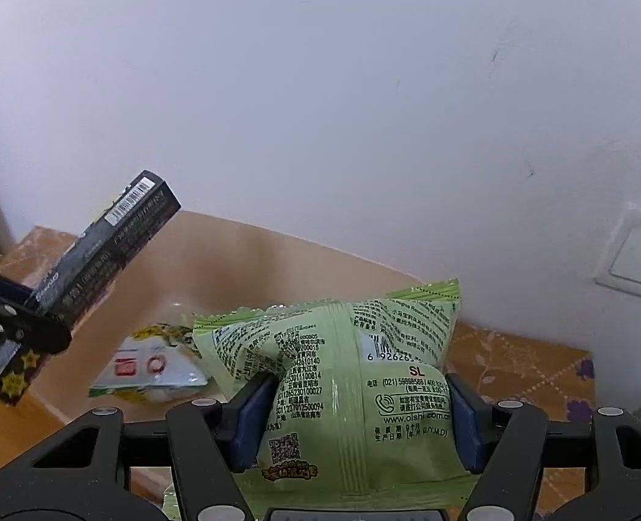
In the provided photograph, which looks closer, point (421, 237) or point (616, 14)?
point (616, 14)

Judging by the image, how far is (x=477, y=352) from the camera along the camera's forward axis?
401 millimetres

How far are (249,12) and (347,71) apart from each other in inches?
3.46

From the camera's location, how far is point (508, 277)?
0.382 metres

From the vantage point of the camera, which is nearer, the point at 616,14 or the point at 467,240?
the point at 616,14

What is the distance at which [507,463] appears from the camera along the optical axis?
67mm

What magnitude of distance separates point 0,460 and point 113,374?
152 mm

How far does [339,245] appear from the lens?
1.352 ft

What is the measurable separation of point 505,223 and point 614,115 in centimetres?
12.7

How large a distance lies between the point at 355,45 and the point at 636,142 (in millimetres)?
220

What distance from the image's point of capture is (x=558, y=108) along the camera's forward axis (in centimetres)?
28.0

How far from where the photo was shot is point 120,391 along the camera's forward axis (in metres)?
0.313

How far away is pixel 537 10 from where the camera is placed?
0.246m

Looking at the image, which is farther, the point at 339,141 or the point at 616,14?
the point at 339,141

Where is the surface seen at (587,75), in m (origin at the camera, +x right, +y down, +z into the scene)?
(0.181, -0.131, 0.258)

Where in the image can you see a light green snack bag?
[356, 370]

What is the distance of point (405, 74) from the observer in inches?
11.94

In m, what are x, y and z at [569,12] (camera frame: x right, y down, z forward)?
(0.160, -0.169, 0.239)
